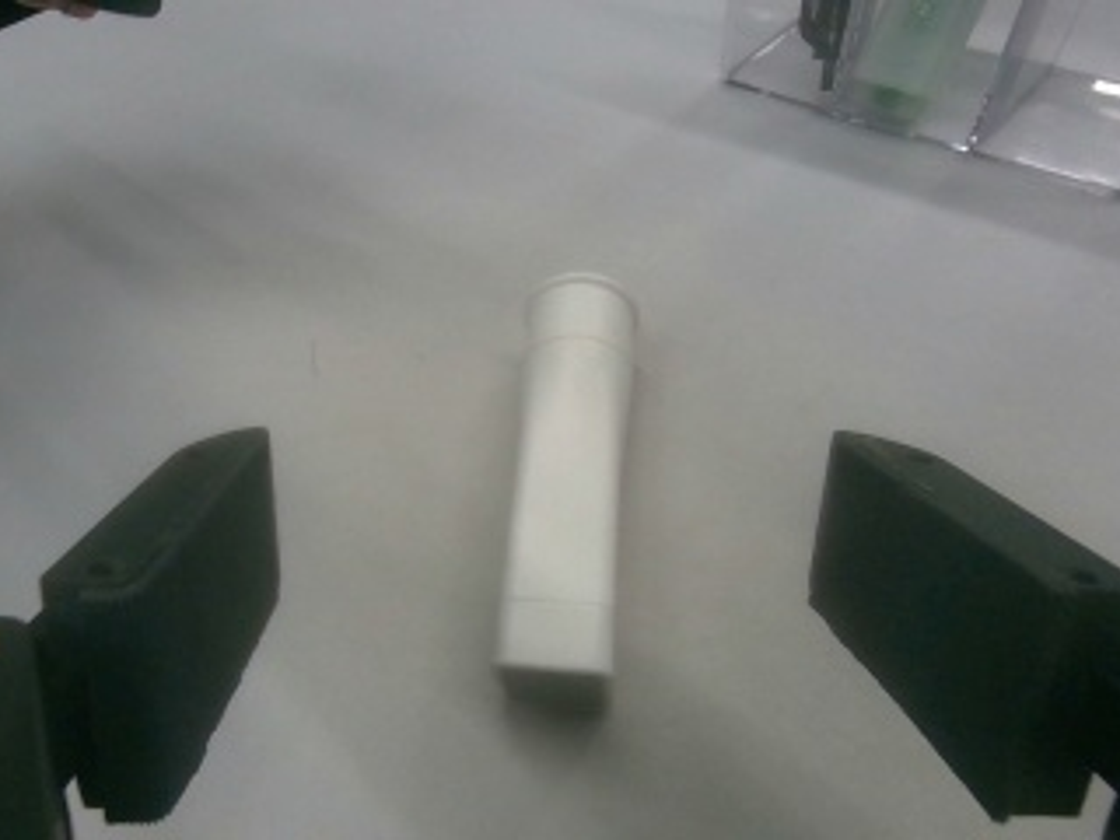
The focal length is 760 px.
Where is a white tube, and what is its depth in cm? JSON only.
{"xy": [572, 474], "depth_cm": 14.1}
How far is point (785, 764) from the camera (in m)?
0.124
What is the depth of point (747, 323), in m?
0.188
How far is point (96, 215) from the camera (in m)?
0.260
